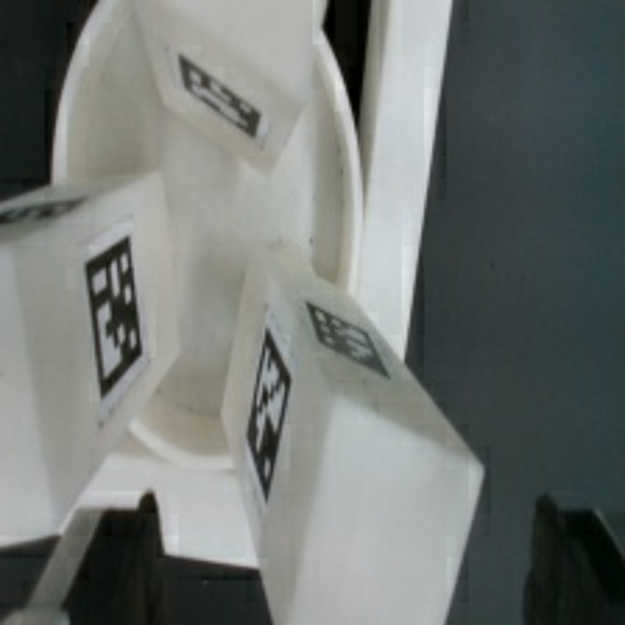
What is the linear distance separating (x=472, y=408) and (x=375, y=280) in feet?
0.246

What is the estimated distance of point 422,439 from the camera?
9.4cm

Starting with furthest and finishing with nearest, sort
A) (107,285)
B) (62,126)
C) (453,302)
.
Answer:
(453,302) → (62,126) → (107,285)

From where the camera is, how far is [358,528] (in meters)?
0.094

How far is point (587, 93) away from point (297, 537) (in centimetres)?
17.0

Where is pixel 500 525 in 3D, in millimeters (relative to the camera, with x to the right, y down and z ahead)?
(89, 59, 213)

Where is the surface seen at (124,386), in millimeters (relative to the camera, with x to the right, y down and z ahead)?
(-52, 12, 119)

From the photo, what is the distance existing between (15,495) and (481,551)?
19.3 cm

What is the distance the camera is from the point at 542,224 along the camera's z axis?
0.636ft

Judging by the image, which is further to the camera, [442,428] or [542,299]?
[542,299]

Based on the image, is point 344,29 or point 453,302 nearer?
point 344,29

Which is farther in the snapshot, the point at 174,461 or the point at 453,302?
the point at 453,302

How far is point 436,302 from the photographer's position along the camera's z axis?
7.60 inches

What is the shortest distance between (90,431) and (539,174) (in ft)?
0.587

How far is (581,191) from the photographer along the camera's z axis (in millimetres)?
194

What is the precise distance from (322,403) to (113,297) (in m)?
0.060

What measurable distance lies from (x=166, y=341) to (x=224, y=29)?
78mm

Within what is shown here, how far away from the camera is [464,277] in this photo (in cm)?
19.3

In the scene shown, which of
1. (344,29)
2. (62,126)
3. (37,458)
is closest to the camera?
(37,458)

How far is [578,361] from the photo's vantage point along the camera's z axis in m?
0.206

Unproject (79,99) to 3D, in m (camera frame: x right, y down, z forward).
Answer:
(-0.076, -0.038, 0.142)

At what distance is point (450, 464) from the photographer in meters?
0.095

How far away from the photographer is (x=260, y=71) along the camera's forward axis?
0.083m
